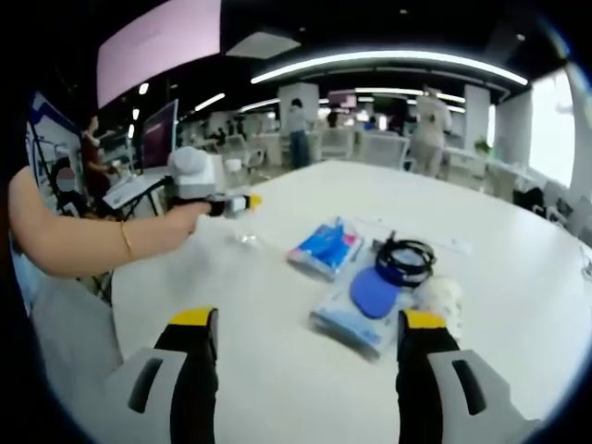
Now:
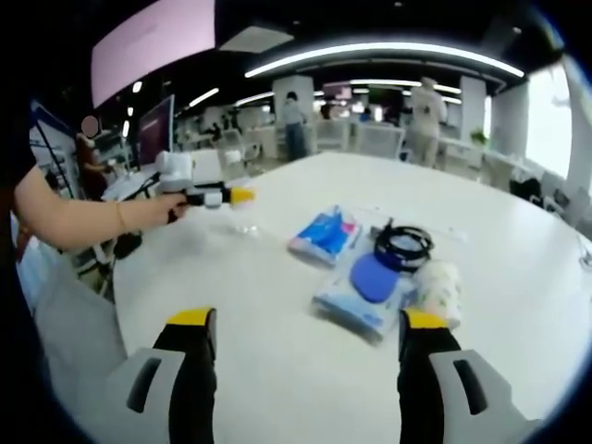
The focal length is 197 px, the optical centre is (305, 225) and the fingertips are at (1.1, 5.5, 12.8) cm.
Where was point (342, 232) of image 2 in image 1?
[343, 244]
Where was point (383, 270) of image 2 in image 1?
[383, 285]
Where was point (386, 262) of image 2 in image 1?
[387, 276]
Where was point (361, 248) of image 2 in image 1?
[362, 261]
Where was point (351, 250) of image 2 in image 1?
[351, 263]
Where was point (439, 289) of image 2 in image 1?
[440, 306]
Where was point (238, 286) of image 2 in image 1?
[236, 297]
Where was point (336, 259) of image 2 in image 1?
[336, 273]
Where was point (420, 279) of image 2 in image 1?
[421, 296]
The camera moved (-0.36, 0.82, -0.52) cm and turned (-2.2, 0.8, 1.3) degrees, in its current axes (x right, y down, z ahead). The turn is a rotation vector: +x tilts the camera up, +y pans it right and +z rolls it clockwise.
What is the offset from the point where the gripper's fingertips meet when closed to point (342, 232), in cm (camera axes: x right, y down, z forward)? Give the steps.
In image 1: (343, 244)
Lens distortion: small
Without the rotation = (343, 244) rotated by (2.2, -0.8, -1.3) degrees = (340, 236)
Shift in y = 236 - 232 = 4 px, too small to triangulate
Depth by eye: about 38.3 cm
Right of the camera: about 7.4 cm
Down from the camera: about 1.4 cm
From the fingertips = (right, down, depth) - fingertips = (7.4, 1.4, 38.3) - (1.1, 5.5, 12.8) = (6.3, -4.1, 25.5) cm
Between the fingers? no
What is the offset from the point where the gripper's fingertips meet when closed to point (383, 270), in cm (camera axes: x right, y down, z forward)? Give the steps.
In image 1: (383, 285)
Lens distortion: small
Without the rotation = (383, 285) rotated by (2.2, -0.8, -1.3) degrees = (380, 275)
Shift in y = 275 - 270 = 5 px, too small to triangulate
Depth by eye: about 28.1 cm
Right of the camera: about 12.0 cm
Down from the camera: about 7.0 cm
From the fingertips = (right, down, depth) - fingertips = (12.0, 7.0, 28.1) - (1.1, 5.5, 12.8) = (10.9, 1.5, 15.3) cm
Between the fingers? no
